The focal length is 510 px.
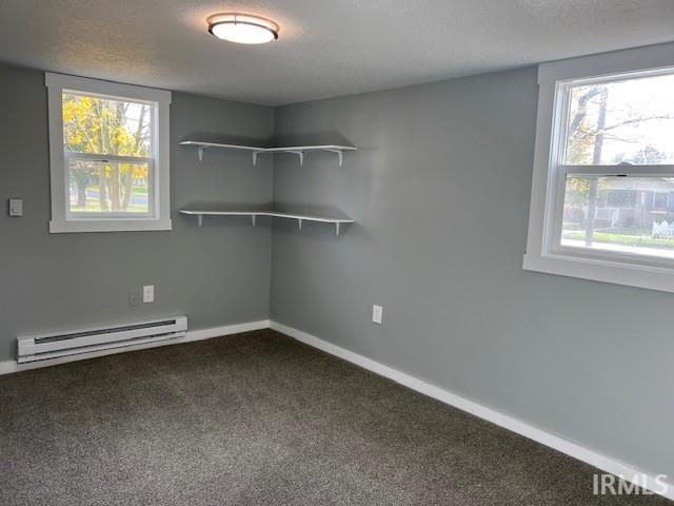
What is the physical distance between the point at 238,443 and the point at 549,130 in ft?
7.93

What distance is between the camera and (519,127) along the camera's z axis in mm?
2920

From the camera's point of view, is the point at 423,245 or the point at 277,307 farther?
the point at 277,307

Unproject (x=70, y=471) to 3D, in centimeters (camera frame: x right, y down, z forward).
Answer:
(-129, 105, 243)

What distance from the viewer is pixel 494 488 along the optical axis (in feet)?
7.97

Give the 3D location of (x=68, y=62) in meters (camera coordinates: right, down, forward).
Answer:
(-1.70, -1.20, 3.20)

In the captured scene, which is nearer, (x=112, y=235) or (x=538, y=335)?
(x=538, y=335)

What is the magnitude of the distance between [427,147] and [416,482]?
6.85ft

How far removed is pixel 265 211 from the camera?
4.80 metres

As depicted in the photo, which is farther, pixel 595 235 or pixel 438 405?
pixel 438 405

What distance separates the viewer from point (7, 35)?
2.61 metres

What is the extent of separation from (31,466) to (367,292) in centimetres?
239

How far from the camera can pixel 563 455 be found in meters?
2.76

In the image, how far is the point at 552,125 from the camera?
9.05 ft

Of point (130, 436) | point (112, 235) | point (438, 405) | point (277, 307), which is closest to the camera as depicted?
point (130, 436)

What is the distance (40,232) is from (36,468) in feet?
5.94

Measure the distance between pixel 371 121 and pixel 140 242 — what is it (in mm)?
2091

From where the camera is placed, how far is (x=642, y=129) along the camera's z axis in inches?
99.3

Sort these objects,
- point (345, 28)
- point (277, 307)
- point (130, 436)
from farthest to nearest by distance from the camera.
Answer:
point (277, 307) → point (130, 436) → point (345, 28)

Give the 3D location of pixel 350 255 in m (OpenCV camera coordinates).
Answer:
(0.11, 0.02, 4.07)

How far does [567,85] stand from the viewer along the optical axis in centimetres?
274

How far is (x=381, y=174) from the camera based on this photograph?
3.75 m

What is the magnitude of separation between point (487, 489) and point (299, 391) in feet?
4.75
